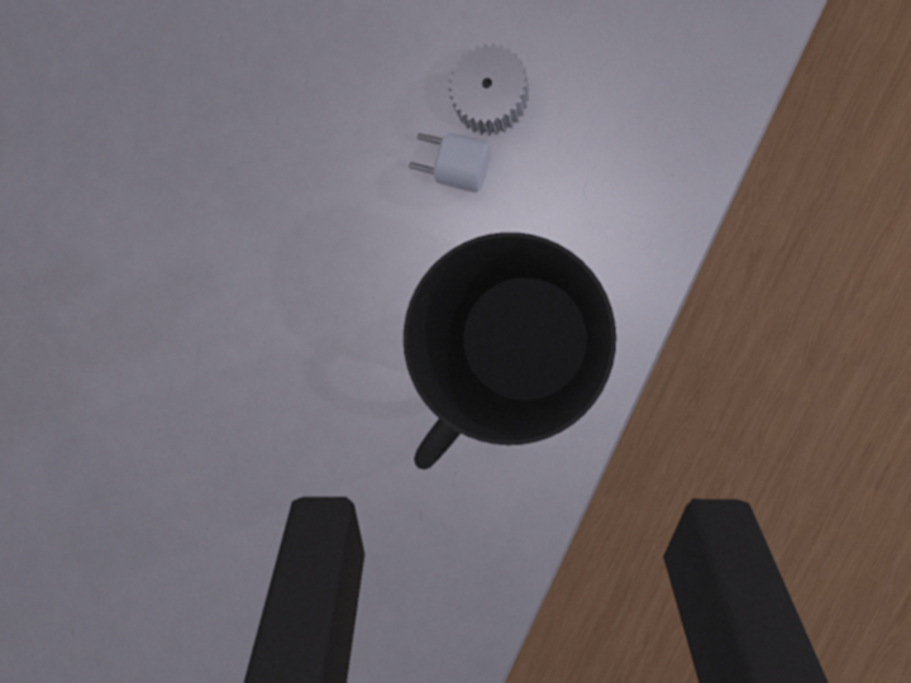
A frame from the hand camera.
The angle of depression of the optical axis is 79 deg.
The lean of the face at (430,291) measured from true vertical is 1 deg.
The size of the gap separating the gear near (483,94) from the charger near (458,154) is 7 mm.
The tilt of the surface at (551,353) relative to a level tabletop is 0 deg.
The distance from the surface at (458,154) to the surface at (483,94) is 39 mm.
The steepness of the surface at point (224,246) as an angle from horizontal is 0 deg.
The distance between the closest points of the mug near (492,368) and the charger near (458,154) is 56 mm.
